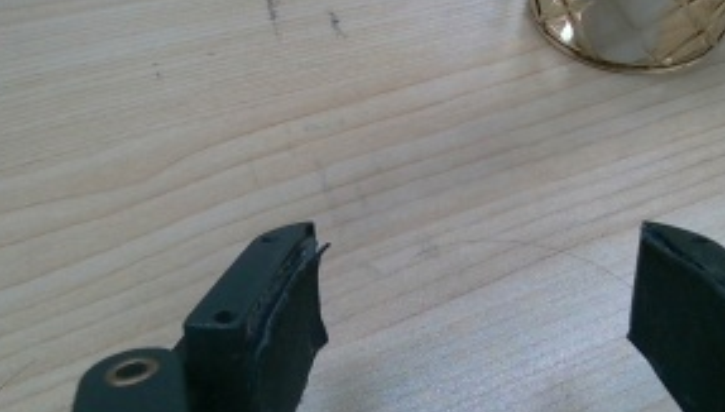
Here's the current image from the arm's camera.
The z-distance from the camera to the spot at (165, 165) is 7 inches.
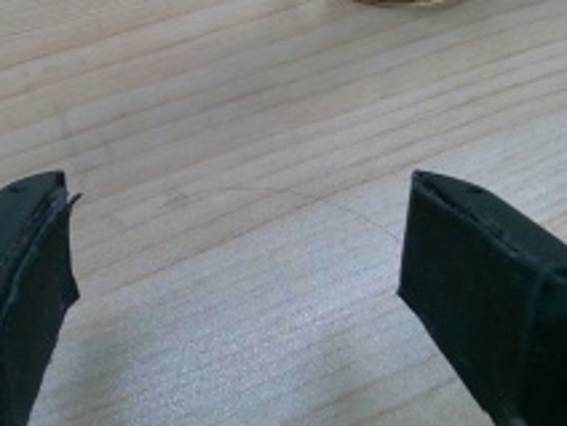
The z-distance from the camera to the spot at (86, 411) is 5 inches.
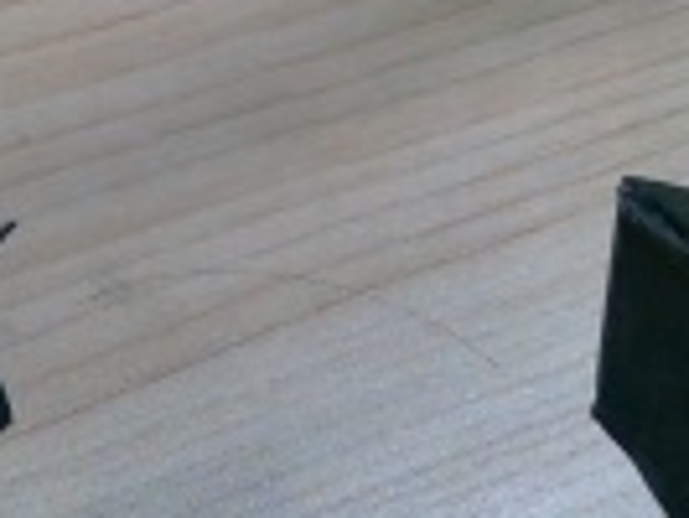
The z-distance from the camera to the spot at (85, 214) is 6 inches.
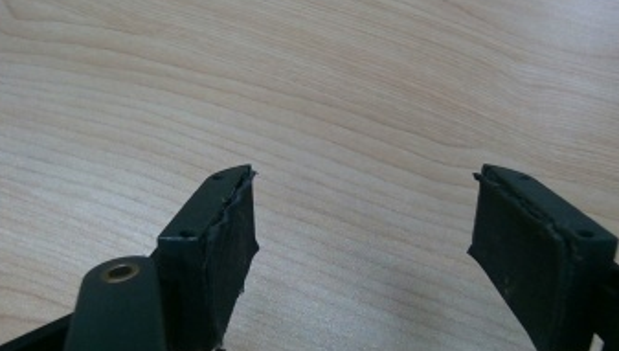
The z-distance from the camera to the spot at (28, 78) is 7 inches.
